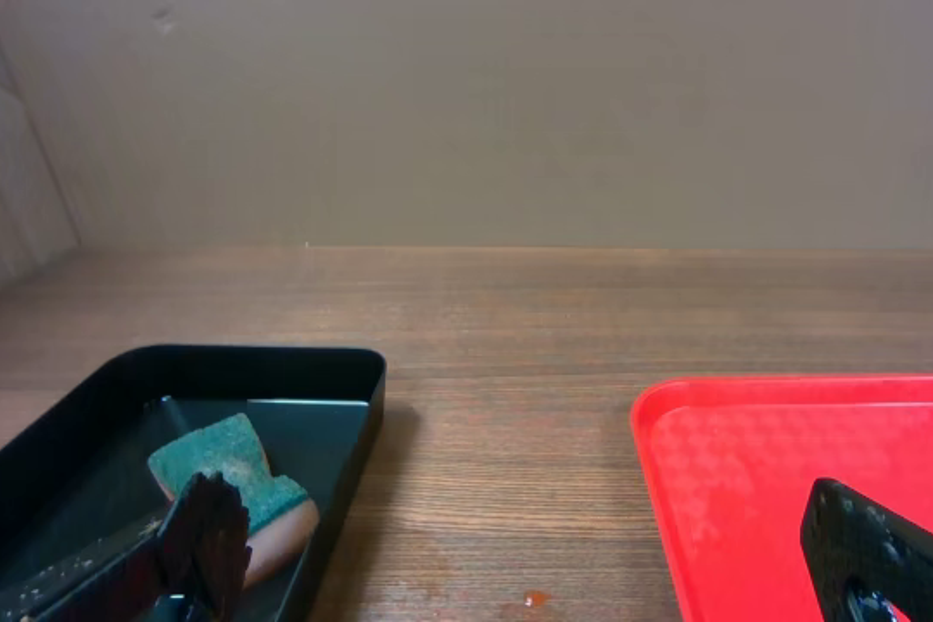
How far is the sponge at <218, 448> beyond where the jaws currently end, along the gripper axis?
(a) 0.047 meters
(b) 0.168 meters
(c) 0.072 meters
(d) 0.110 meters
b
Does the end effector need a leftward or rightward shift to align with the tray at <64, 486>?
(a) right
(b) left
b
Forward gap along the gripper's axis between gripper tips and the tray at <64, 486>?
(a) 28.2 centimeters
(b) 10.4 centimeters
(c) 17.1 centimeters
c
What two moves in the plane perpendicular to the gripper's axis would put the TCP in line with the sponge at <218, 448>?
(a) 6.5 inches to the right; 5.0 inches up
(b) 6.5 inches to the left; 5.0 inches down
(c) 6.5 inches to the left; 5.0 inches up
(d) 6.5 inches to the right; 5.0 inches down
b
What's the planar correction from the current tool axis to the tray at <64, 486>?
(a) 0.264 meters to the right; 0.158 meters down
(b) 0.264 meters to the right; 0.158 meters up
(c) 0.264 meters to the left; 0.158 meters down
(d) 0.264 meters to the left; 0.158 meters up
c
